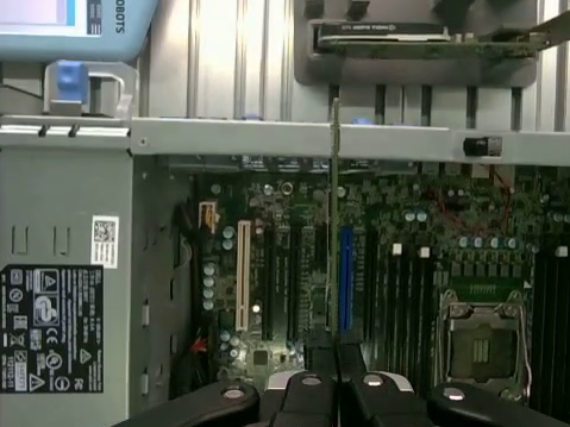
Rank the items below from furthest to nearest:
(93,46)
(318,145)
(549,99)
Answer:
(549,99)
(93,46)
(318,145)

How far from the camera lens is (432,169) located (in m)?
0.361

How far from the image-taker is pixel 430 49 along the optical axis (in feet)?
1.059

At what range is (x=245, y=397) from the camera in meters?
0.098

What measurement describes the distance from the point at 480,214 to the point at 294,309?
171 millimetres

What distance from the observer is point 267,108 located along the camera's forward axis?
39.3cm

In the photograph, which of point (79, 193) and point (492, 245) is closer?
point (79, 193)

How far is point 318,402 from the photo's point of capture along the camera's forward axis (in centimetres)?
9.7

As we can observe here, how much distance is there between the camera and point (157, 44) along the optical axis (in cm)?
38.9

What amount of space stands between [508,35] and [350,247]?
8.25 inches

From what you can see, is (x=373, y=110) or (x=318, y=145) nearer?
(x=318, y=145)

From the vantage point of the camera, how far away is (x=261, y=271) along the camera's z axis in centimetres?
38.0

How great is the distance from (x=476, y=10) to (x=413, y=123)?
10.9cm

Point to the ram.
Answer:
[334, 217]

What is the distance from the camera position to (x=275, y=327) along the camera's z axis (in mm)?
383

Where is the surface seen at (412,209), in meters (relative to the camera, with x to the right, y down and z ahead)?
(0.104, -0.003, 0.377)

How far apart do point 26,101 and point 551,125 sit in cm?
39.7

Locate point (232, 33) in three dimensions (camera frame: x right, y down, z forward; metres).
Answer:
(-0.043, -0.150, 0.389)
